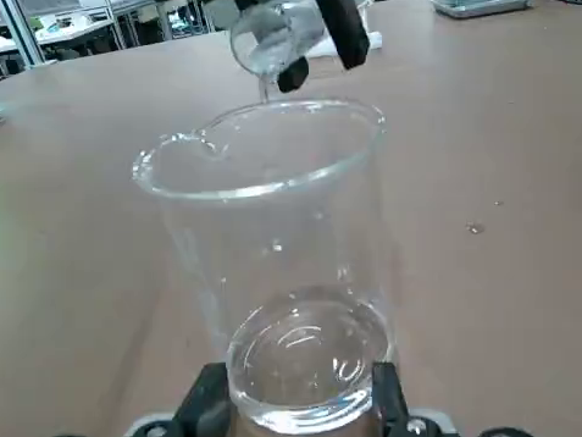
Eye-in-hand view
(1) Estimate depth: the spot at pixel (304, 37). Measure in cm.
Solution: 24.7 cm
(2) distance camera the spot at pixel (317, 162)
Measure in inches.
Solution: 6.9 in
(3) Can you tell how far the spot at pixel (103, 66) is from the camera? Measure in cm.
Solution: 106.2 cm
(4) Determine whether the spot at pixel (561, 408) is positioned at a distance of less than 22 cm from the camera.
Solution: yes
